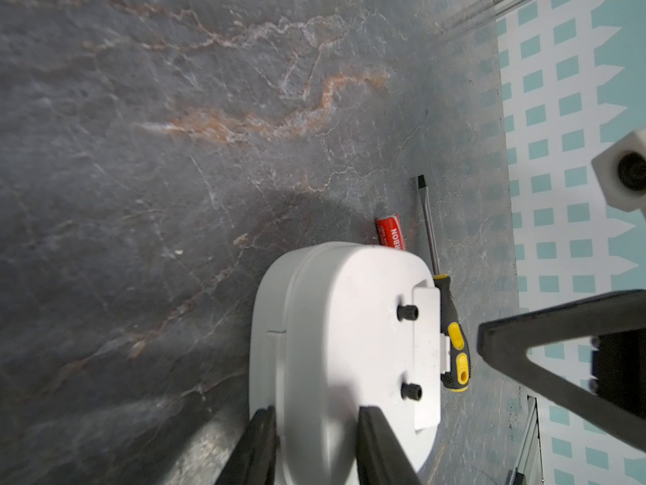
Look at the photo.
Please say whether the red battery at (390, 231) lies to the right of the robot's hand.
Yes.
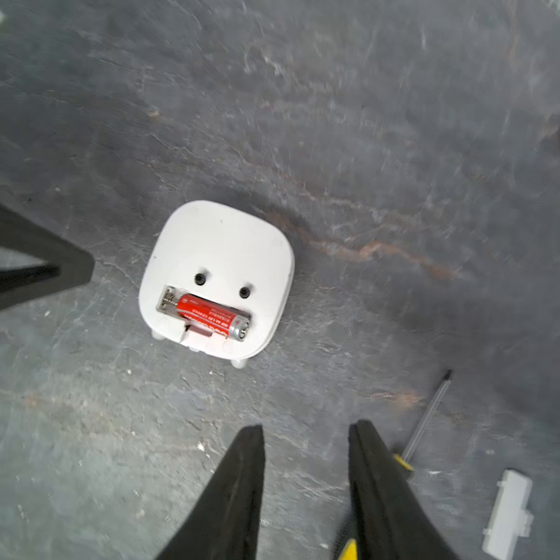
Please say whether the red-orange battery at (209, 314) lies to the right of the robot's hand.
No.
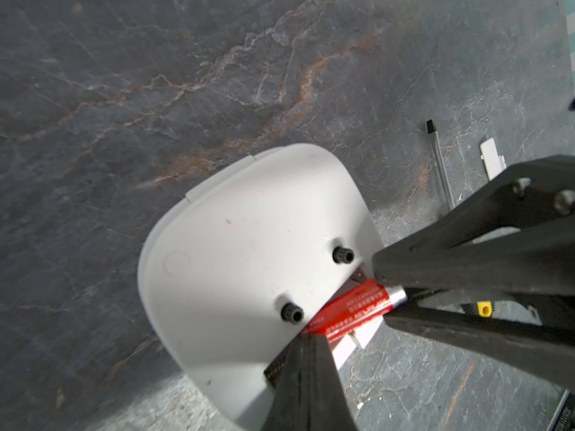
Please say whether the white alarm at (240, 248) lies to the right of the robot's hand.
No.
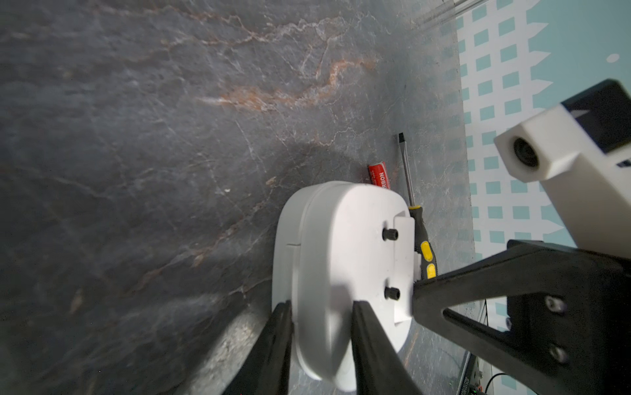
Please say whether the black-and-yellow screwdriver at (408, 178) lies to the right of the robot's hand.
Yes.
